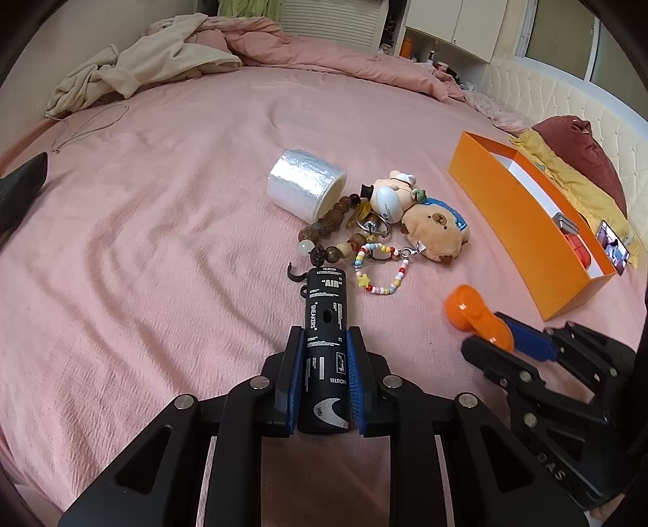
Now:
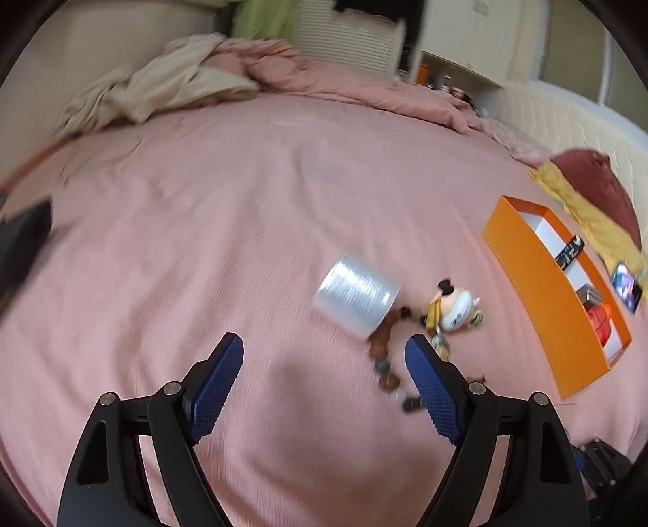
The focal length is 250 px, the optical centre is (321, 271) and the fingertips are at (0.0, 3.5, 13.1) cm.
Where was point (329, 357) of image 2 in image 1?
[281, 237]
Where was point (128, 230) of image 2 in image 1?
[115, 166]
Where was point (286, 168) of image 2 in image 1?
[260, 115]
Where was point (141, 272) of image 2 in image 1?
[124, 190]
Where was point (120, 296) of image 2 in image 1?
[104, 209]
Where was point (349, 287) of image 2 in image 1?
[295, 171]
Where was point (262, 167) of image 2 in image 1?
[237, 116]
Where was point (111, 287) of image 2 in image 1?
[97, 205]
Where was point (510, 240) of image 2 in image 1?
[474, 170]
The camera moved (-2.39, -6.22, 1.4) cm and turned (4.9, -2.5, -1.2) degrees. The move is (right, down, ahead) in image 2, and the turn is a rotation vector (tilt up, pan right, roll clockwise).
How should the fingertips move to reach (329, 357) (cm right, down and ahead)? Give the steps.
In image 1: (281, 237)
Lens distortion: small
Corrected for the turn = (281, 237) rotated by (-4.9, 2.5, 1.2) degrees = (293, 258)
Disparity in y = 258 - 357 = -99 px
Pixels from centre = 258 - 271 = -13 px
Depth = (focal length · move down - pixels from centre · move ahead) / disparity = (250 · (-6.22) - (-13) · 1.4) / (-99) = (-1555 - (-18.2)) / (-99) = -1536.8 / (-99) = 15.5 cm
Right of the camera ≈ 0.5 cm
Down from the camera ≈ 5.6 cm
Offset = (right, down, depth) - fingertips = (0.5, 5.6, 15.5) - (0.0, 3.5, 13.1) = (0.5, 2.1, 2.4) cm
Between the fingers? no
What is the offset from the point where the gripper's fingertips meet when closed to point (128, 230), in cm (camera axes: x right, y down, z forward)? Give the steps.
In image 1: (115, 166)
Lens distortion: too large to triangulate
Depth ≈ 19.1 cm
Right of the camera ≈ -19.2 cm
Down from the camera ≈ -4.1 cm
Offset = (right, down, depth) - fingertips = (-19.2, -4.1, 19.1) - (0.0, 3.5, 13.1) = (-19.2, -7.6, 6.0) cm
Between the fingers? no
